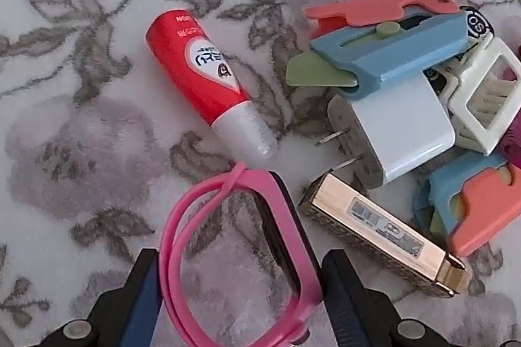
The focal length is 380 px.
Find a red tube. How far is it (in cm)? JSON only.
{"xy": [191, 60], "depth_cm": 14.5}
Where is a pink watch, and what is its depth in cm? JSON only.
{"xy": [280, 223], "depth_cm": 11.0}
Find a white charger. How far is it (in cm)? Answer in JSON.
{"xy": [399, 126], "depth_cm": 14.2}
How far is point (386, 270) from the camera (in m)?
0.153
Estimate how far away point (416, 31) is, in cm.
13.0
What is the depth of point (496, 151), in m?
0.153
